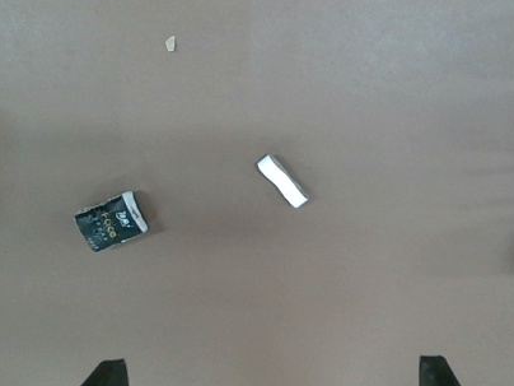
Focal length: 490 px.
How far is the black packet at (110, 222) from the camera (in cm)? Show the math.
Physical size: about 7.6 cm
Opposite edges: (82, 234), (139, 211)
Apparent size = sqrt((139 - 82)^2 + (234 - 211)^2) = 61 px
Distance = focal length * physical size / apparent size = 490 * 7.6 / 61 = 61.0 cm
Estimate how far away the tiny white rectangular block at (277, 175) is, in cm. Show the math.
Physical size: about 7.2 cm
Opposite edges: (262, 158), (302, 203)
Apparent size = sqrt((302 - 262)^2 + (203 - 158)^2) = 60 px
Distance = focal length * physical size / apparent size = 490 * 7.2 / 60 = 58.8 cm
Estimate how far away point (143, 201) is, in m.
0.614
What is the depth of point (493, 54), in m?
0.563
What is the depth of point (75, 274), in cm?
63.8
